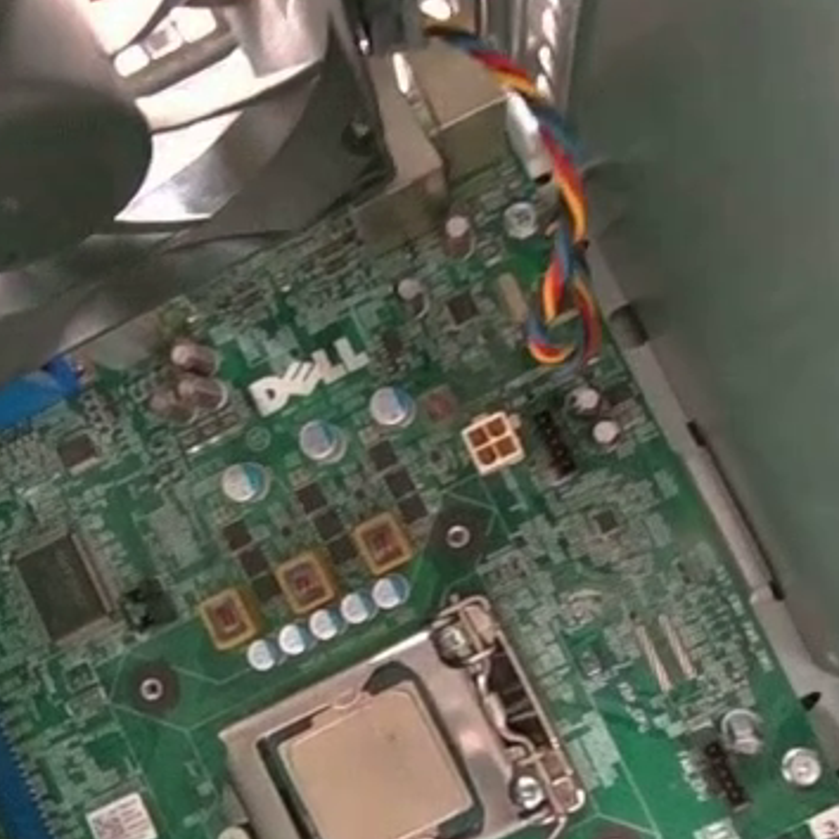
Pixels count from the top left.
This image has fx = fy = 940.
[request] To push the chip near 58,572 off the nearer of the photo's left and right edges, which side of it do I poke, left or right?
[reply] right
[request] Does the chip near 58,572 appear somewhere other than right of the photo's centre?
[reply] yes
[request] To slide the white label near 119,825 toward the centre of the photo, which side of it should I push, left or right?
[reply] left
